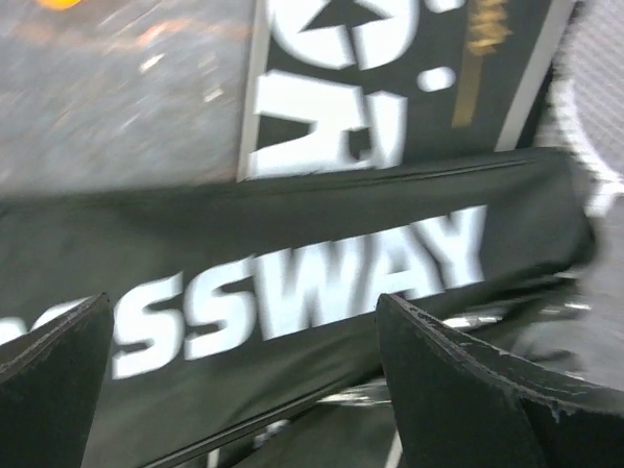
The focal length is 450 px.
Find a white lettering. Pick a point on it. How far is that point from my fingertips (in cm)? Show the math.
Where the fingertips would meet: pixel (244, 307), depth ≈ 14.9 cm
White lettering: pixel (143, 327), depth ≈ 25.4 cm
Forward = object depth - fingertip depth = 25.4 - 14.9 = 10.5 cm
Right of the fingertips ≈ -5.8 cm
Down from the fingertips ≈ 2.4 cm
Distance = sqrt(forward^2 + right^2 + down^2) = sqrt(10.5^2 + (-5.8)^2 + 2.4^2) = 12.2 cm
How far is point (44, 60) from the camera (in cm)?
30.0
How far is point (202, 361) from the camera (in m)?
0.258
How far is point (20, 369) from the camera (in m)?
0.088
